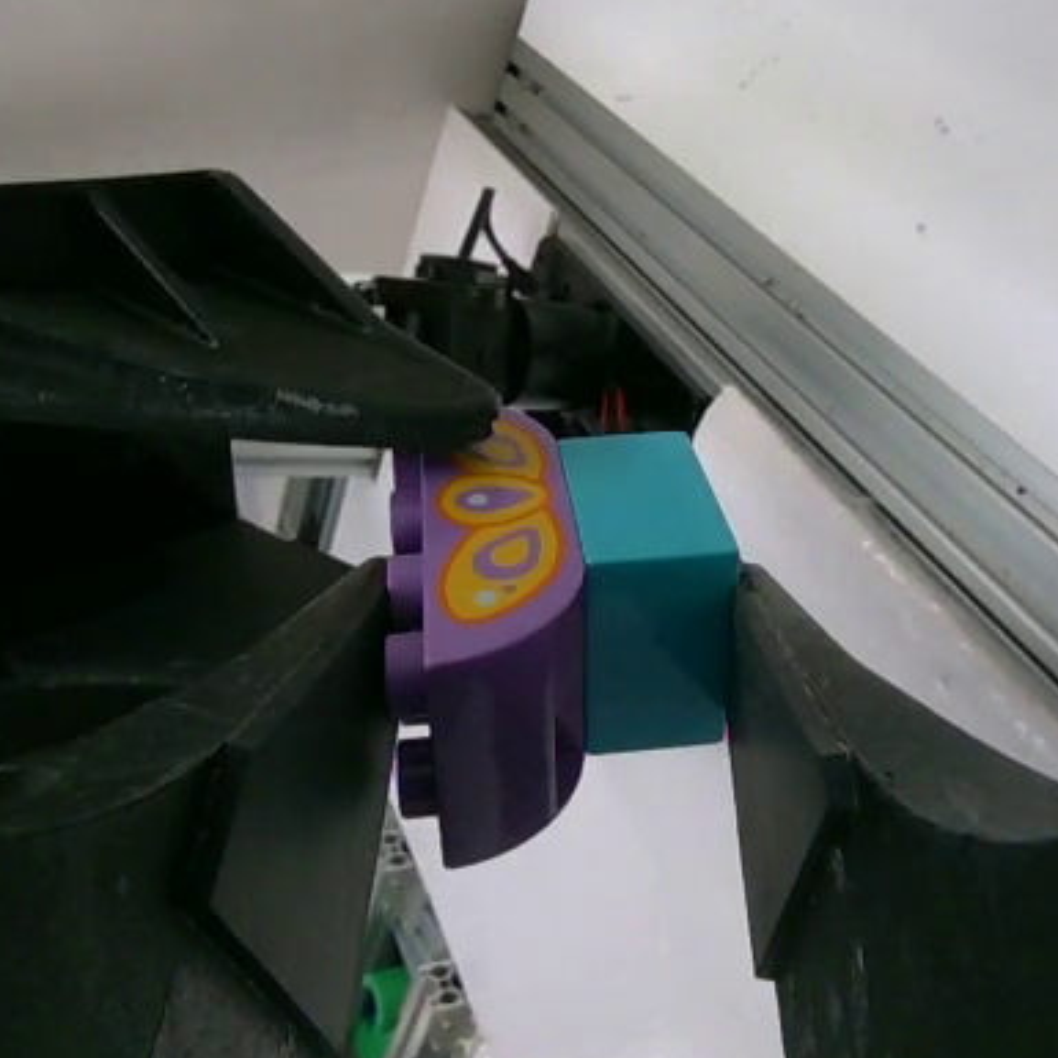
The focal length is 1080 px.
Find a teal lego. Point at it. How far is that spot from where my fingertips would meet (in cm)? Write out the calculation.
Where the fingertips would meet: at (563, 584), depth ≈ 14.9 cm
Teal lego: at (658, 542), depth ≈ 13.0 cm
Forward = object depth − fingertip depth = 13.0 − 14.9 = -1.9 cm
Right of the fingertips ≈ 1.2 cm
Down from the fingertips ≈ -0.7 cm
Straight-line distance = √(forward² + right² + down²) = √((-1.9)² + 1.2² + (-0.7)²) = 2.4 cm
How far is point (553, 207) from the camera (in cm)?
68.0
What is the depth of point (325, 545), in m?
1.03
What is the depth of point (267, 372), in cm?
14.0
